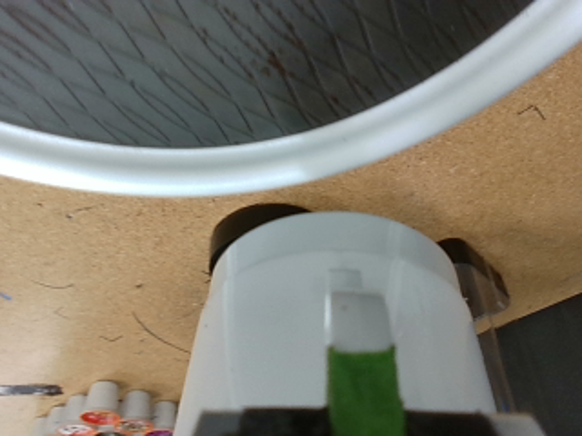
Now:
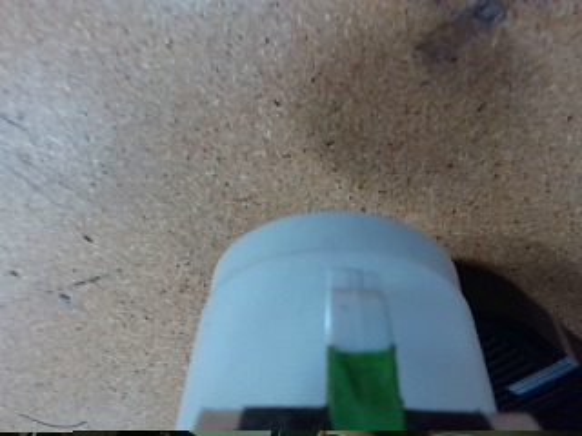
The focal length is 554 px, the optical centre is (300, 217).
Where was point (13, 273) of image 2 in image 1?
[39, 204]
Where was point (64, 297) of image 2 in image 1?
[68, 216]
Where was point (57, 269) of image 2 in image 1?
[66, 203]
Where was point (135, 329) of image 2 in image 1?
[109, 234]
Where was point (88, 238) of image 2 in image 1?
hidden
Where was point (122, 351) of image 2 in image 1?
[100, 245]
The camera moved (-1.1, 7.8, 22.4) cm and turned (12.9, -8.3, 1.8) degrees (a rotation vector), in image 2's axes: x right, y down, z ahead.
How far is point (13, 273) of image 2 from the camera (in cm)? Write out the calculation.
In image 1: (39, 204)
Lens distortion: small
Without the rotation = (39, 204) rotated by (-12.9, 8.3, -1.8) degrees = (129, 334)
Parallax in x = 129 - 13 = 116 px
Pixels from centre = 129 - 300 = -171 px
Depth = (focal length * move right - pixels from centre * move ahead) / parallax = (554 * (-1.1) - (-171) * 22.4) / 116 = (-609.4 - (-3830.4)) / 116 = 3221 / 116 = 27.8 cm
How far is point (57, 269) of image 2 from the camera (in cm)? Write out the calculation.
In image 1: (66, 203)
Lens distortion: small
Without the rotation = (66, 203) rotated by (-12.9, 8.3, -1.8) degrees = (154, 333)
Parallax in x = 154 - 57 = 97 px
Pixels from centre = 154 - 300 = -146 px
Depth = (focal length * move right - pixels from centre * move ahead) / parallax = (554 * (-1.1) - (-146) * 22.4) / 97 = (-609.4 - (-3270.4)) / 97 = 2661 / 97 = 27.4 cm
